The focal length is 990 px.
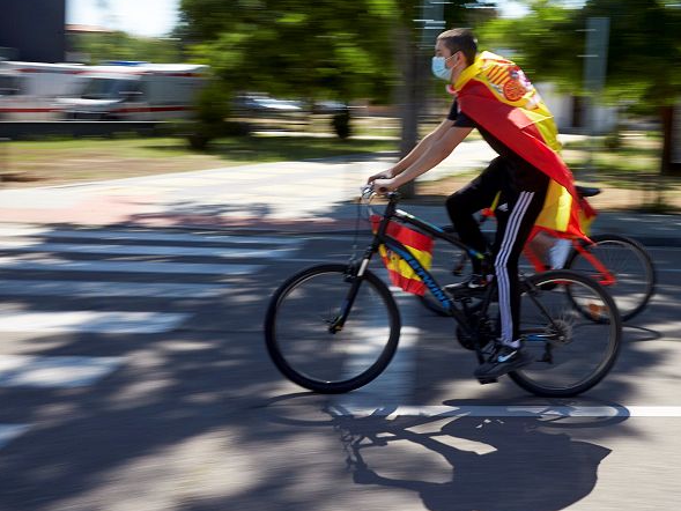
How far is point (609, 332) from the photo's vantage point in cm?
533

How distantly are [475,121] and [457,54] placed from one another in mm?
361

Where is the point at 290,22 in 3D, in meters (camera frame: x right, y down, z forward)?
(-1.13, -5.31, 22.63)

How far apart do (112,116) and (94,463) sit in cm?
3066

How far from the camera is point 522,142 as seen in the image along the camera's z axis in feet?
16.7

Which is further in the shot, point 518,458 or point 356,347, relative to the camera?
point 356,347

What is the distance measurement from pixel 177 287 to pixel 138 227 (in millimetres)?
4545

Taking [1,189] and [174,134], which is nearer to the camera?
[1,189]

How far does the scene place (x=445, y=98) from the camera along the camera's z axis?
1876 cm

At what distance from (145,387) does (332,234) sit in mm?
7358

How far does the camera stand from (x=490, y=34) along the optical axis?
16.3m

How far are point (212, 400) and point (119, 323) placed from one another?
1983 mm

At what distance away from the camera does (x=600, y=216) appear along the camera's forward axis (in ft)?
47.5

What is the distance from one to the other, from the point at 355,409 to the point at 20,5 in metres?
45.4

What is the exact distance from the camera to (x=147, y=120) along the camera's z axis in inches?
1347

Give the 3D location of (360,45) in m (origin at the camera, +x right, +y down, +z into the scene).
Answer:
(0.36, -3.87, 18.24)

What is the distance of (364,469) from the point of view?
4.21 metres

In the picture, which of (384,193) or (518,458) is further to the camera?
(384,193)

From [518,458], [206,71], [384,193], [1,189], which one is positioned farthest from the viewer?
[206,71]

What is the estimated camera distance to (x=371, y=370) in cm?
532

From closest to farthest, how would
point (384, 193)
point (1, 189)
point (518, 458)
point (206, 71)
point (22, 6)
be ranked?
point (518, 458) < point (384, 193) < point (1, 189) < point (206, 71) < point (22, 6)

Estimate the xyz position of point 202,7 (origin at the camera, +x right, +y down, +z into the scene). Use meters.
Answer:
(-5.10, -9.20, 36.95)

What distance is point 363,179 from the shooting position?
832 inches
